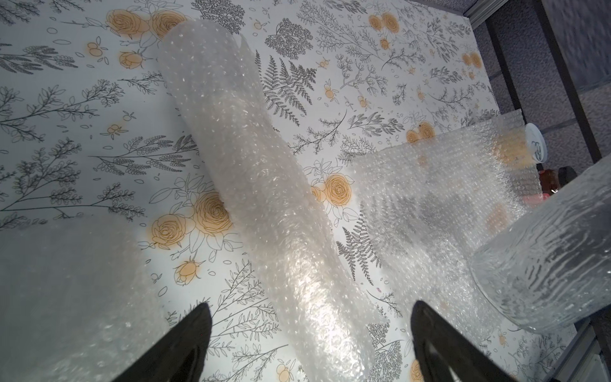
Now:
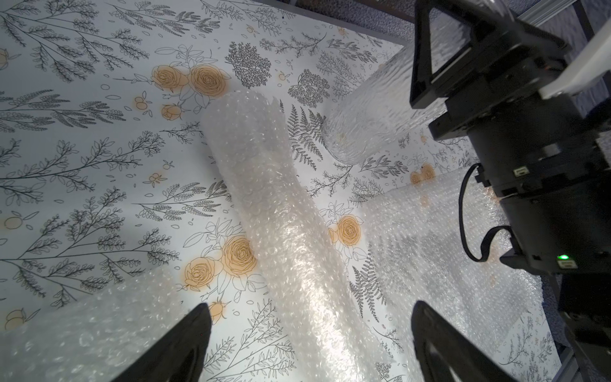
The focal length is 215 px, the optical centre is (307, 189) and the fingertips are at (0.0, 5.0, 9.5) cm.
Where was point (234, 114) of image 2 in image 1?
[189, 46]
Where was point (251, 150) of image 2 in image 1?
[211, 85]
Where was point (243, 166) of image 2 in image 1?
[203, 104]
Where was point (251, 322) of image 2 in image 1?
[229, 283]
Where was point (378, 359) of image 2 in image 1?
[372, 320]
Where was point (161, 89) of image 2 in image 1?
[118, 35]
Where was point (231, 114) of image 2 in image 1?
[186, 45]
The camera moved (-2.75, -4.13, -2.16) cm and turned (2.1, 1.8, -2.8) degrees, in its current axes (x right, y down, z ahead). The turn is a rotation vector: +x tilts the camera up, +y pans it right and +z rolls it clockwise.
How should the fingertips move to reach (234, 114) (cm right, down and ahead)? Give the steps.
In image 1: (189, 46)
Lens distortion: small
With the camera's turn undone = (189, 46) rotated by (-2.1, -1.8, 2.8) degrees = (190, 49)
Parallax in y = 49 - 114 = -65 px
Pixels from centre = 49 - 189 = -140 px
Depth = (focal length * move down - pixels from centre * move ahead) / parallax = (215 * (-4.13) - (-140) * (-2.16)) / (-65) = (-887.95 - 302.4) / (-65) = -1190.35 / (-65) = 18.3 cm
Right of the camera ~ -6.3 cm
Down from the camera ~ -6.0 cm
From the fingertips = (right, down, depth) - fingertips = (-6.3, -6.0, 18.3) - (0.0, 5.0, 9.5) = (-6.3, -11.0, 8.8) cm
Between the fingers? no
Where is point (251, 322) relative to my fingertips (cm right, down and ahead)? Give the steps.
In image 1: (229, 283)
Lens distortion: small
With the camera's turn undone = (229, 283) rotated by (-2.1, -1.8, 2.8) degrees = (215, 290)
Parallax in x = 215 - 251 = -36 px
Pixels from centre = 215 - 307 = -92 px
Depth = (focal length * move right - pixels from centre * move ahead) / parallax = (215 * (-2.75) - (-92) * (-2.16)) / (-36) = (-591.25 - 198.72) / (-36) = -789.97 / (-36) = 21.9 cm
Right of the camera ~ -5.8 cm
Down from the camera ~ 12.7 cm
From the fingertips = (right, down, depth) - fingertips = (-5.8, 12.7, 21.9) - (0.0, 5.0, 9.5) = (-5.8, 7.7, 12.4) cm
Between the fingers? no
